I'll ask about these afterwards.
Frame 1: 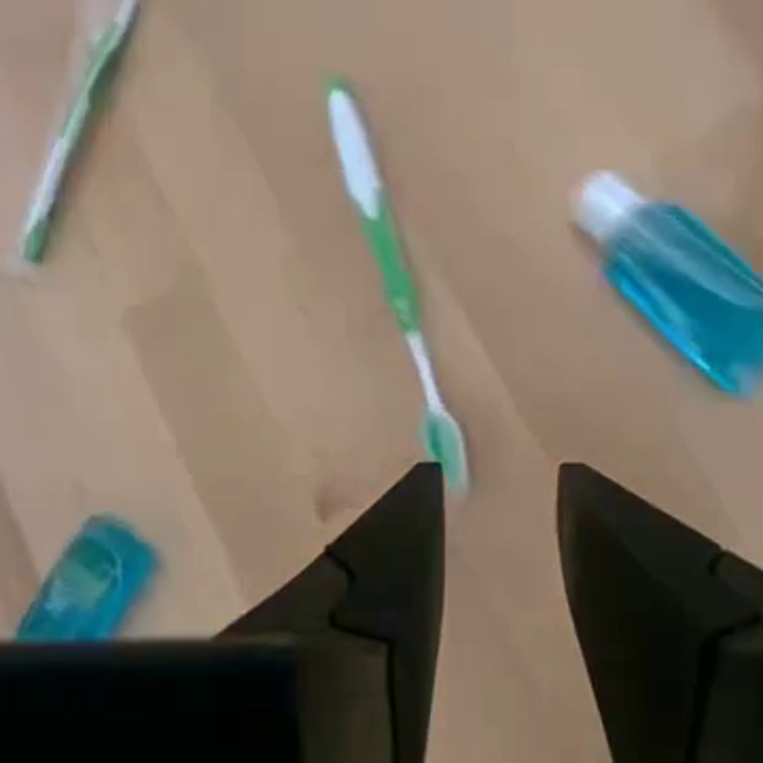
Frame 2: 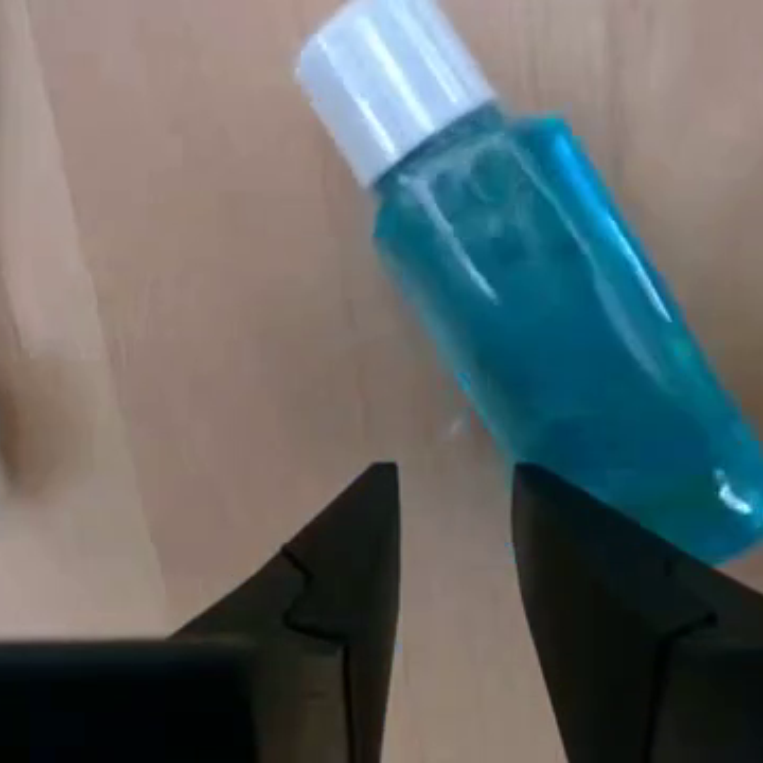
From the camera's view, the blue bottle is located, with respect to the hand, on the right.
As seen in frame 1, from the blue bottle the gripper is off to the left.
